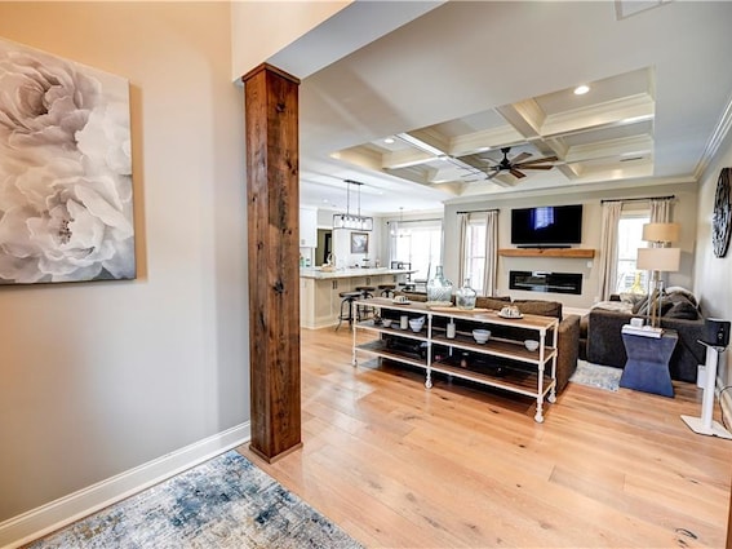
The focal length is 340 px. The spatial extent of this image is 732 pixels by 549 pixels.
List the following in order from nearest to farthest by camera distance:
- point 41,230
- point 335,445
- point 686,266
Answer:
point 41,230 → point 335,445 → point 686,266

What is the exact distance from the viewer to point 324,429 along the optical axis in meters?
2.60

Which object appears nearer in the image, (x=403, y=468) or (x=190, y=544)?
(x=190, y=544)

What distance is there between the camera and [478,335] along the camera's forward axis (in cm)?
311

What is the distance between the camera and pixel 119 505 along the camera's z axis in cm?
180

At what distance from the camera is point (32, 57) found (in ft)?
4.97

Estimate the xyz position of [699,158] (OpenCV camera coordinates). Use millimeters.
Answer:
(4444, -1547, 4400)

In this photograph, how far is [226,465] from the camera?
7.04 feet

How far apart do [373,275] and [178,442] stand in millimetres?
5709

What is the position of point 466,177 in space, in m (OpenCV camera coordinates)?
(2.02, -1.93, 6.69)

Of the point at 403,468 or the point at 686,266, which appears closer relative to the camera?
the point at 403,468

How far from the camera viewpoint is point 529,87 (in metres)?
2.63

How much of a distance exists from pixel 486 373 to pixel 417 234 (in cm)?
854

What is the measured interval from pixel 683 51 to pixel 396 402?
331 centimetres

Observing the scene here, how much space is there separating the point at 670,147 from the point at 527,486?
4417 millimetres

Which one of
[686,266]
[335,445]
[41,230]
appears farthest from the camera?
[686,266]

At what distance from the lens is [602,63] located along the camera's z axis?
2.30 meters

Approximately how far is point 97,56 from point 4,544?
2.32 metres

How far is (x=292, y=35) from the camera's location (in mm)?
1788

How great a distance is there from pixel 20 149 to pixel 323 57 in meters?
1.51

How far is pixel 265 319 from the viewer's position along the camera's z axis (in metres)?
2.13

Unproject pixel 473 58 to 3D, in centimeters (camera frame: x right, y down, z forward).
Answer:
(74, -148, 230)

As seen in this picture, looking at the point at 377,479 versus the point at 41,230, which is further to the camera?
the point at 377,479
